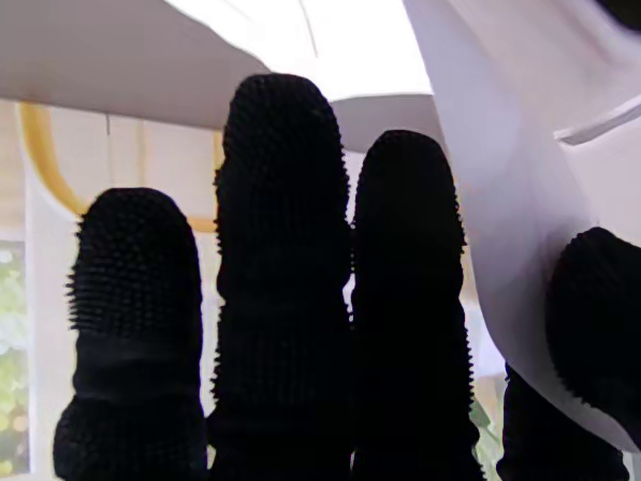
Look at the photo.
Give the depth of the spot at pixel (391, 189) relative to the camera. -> Around 9.7 centimeters.
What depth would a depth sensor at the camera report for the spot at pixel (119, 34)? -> Around 21.6 centimeters.
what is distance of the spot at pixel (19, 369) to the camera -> Around 34.4 centimeters.
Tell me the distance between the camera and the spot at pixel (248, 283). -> Around 8.6 centimeters.
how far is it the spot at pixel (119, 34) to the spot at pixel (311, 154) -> Around 15.9 centimeters.
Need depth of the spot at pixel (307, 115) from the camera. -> Around 8.5 centimeters.
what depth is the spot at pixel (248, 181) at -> Around 8.5 centimeters.
